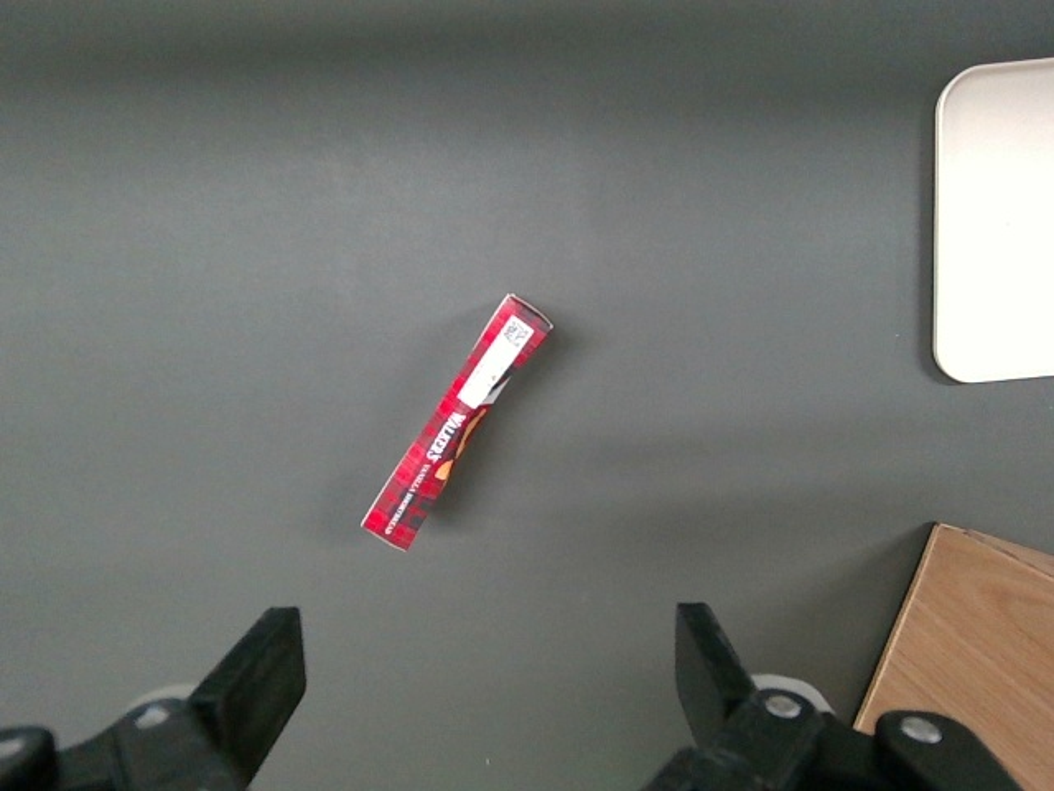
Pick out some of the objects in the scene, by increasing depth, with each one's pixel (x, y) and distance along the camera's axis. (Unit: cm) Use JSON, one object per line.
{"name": "red plaid box", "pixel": [514, 332], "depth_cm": 48.7}
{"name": "white plastic tray", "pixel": [993, 294], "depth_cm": 56.9}

